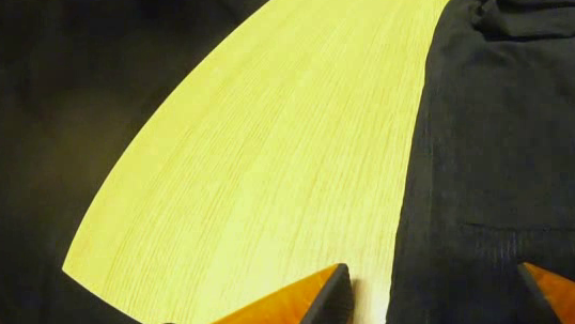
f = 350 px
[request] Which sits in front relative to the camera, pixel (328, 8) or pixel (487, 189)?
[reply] pixel (487, 189)
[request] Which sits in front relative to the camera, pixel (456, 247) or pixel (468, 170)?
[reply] pixel (456, 247)
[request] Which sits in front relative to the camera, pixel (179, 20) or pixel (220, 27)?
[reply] pixel (179, 20)
